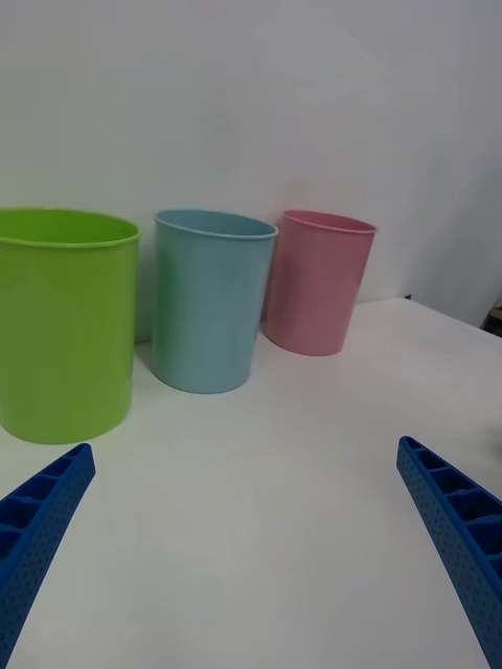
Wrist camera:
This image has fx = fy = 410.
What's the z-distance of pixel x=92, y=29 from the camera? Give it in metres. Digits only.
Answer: 0.433
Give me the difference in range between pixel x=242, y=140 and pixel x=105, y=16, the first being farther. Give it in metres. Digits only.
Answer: 0.164
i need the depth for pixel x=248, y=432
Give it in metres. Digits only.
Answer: 0.484
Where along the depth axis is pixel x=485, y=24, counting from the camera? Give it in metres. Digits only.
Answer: 0.790
